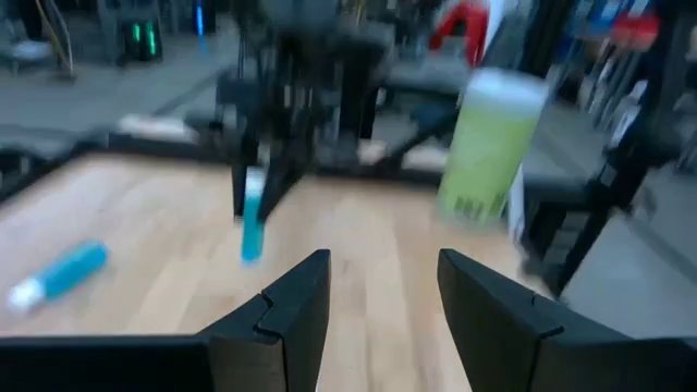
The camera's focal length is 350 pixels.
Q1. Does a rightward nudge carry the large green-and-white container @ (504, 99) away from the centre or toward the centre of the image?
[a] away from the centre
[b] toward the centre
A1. a

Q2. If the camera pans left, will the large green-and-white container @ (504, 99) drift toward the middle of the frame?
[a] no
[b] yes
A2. a

